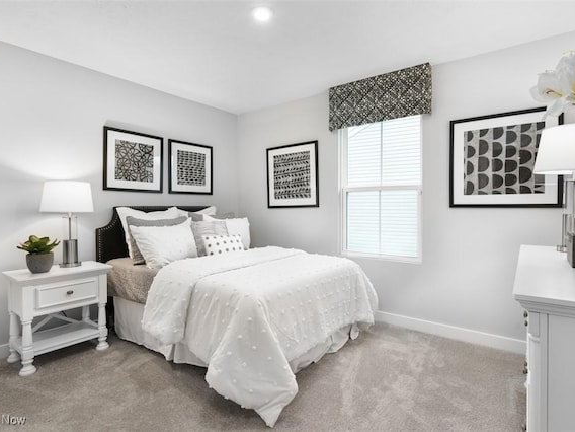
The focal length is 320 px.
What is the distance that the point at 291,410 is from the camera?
186cm

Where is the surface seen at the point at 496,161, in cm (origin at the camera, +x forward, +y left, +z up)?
(265, -176, 46)

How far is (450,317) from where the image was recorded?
290 centimetres

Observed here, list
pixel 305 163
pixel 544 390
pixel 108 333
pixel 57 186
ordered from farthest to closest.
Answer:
pixel 305 163 → pixel 108 333 → pixel 57 186 → pixel 544 390

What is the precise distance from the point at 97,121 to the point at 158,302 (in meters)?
1.96

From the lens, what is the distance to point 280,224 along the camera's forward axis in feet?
13.5

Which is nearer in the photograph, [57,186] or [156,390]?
[156,390]

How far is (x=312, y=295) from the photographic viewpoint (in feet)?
7.44

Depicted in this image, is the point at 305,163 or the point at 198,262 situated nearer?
the point at 198,262

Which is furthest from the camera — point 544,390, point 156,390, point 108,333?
point 108,333

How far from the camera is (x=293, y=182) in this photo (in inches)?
156

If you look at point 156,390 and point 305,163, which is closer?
point 156,390

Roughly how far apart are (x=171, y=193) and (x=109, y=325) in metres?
1.52

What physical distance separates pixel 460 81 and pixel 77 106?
11.5ft

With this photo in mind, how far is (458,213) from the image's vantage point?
2847 mm

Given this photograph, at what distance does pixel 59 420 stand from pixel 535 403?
89.3 inches

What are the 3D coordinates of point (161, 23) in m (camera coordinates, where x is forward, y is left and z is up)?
(2.28, 0.89, 1.36)

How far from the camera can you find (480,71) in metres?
2.72

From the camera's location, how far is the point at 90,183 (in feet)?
10.2

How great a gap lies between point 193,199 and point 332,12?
2.67 metres

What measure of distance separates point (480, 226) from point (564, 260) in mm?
1157

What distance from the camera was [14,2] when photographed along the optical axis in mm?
2076

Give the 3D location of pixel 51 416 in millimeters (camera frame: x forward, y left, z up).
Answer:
(1837, 1341, -1136)
